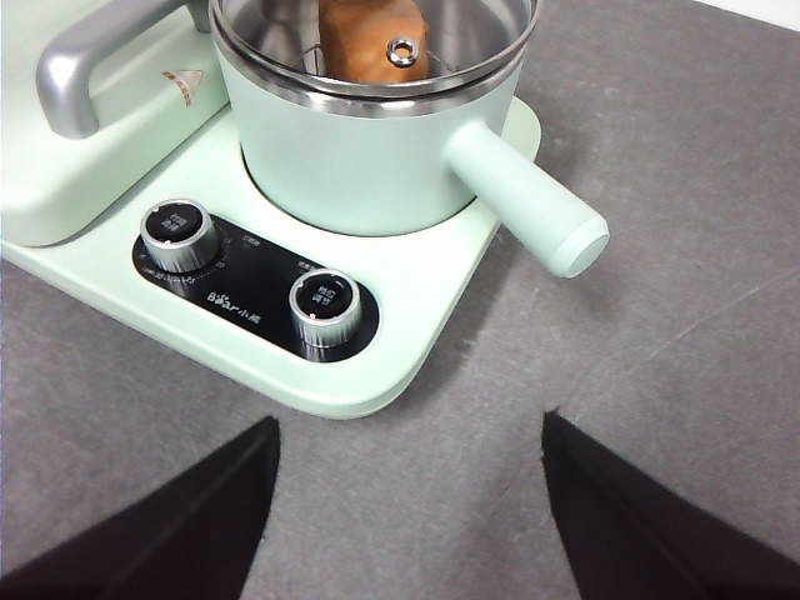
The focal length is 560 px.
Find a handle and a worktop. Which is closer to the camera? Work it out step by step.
Handle: pixel (525, 201), depth ≈ 24.7 cm
Worktop: pixel (700, 314), depth ≈ 36.5 cm
Compare the depths: 24.7 < 36.5
Closer to the camera: handle
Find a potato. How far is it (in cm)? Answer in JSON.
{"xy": [373, 38], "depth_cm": 28.3}
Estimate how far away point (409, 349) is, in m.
0.273
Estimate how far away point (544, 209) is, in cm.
24.2
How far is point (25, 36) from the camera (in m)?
0.333
